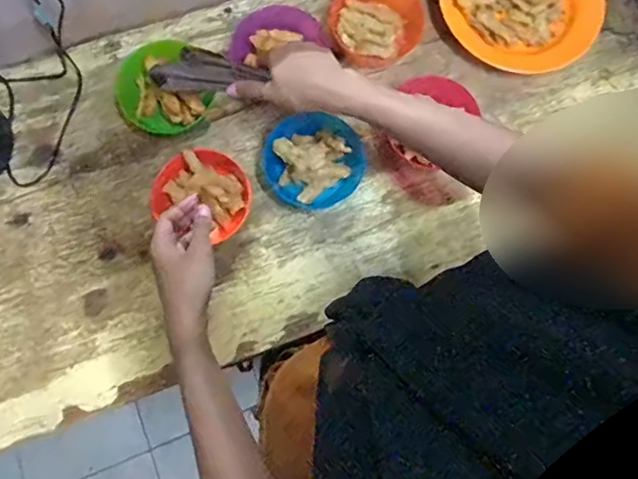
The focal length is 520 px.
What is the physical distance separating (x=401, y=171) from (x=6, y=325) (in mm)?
502

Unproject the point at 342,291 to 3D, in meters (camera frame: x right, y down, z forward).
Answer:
(0.027, 0.059, 0.636)

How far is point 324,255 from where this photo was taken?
25.14 inches

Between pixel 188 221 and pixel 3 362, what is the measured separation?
288mm

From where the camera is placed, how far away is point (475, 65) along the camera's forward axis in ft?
2.211

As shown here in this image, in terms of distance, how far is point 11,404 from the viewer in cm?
59.8

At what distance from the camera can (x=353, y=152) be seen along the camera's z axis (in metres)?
0.640

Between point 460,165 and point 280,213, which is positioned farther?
point 280,213

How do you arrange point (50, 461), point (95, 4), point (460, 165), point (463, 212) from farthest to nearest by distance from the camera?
point (50, 461) > point (463, 212) > point (95, 4) > point (460, 165)

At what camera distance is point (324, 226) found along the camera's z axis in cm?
64.0

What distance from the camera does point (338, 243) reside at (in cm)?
64.1

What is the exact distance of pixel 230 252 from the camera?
0.634m

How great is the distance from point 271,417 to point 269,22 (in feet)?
1.532

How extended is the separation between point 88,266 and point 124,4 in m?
0.315

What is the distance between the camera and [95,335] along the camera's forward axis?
612 mm

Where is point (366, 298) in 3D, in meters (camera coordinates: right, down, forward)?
(0.046, 0.056, 0.526)

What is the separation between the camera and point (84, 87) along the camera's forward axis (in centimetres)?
63.7

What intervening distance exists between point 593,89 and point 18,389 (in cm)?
80.1

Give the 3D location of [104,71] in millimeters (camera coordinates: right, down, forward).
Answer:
(-275, -216, 639)

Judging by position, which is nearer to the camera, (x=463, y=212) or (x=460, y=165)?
(x=460, y=165)

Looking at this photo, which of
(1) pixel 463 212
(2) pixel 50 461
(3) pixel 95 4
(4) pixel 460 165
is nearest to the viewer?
(4) pixel 460 165

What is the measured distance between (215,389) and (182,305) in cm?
7.5

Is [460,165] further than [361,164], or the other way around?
[361,164]
